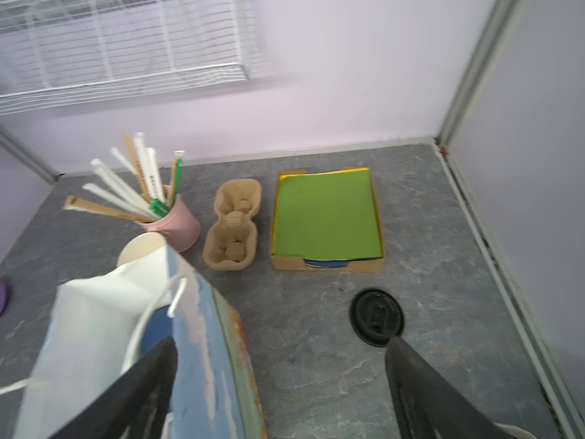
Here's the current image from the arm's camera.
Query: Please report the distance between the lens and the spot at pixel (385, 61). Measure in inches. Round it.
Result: 21 in
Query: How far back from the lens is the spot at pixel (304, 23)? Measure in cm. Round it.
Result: 47 cm
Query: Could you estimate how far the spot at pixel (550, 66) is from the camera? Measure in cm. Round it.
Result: 39 cm
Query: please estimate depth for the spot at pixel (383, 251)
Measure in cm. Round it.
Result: 45 cm
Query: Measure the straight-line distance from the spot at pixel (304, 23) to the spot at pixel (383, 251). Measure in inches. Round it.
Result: 17 in
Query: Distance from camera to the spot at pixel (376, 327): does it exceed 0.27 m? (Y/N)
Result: Y
